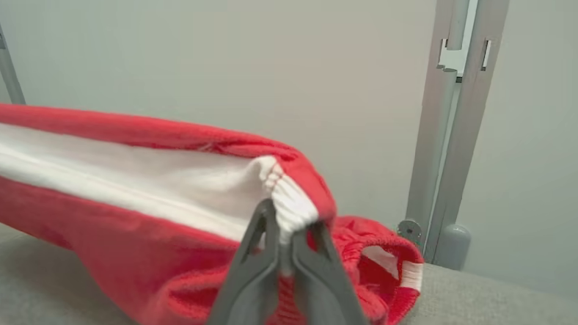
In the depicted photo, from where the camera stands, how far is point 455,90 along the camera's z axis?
1.595ft

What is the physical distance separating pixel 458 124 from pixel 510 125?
6.1 cm

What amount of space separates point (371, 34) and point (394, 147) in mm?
163

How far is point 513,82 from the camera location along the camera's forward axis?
1.489 ft

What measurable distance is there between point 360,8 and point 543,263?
0.437 m

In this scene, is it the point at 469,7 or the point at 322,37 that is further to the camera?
the point at 322,37

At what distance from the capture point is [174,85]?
0.677 meters

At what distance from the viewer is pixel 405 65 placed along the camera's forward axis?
0.495 metres

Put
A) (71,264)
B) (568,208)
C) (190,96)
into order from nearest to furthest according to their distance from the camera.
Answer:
(71,264) < (568,208) < (190,96)

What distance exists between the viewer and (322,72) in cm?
54.6

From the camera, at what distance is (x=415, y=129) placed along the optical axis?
520 millimetres

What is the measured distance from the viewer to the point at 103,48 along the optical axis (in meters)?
0.724

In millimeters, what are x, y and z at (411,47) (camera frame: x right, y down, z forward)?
(159, -149, 483)

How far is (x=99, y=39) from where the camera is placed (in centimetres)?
71.8

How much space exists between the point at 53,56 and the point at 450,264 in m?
0.915

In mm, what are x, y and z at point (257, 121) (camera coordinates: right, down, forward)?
(-54, -70, 628)

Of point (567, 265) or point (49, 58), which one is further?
point (49, 58)
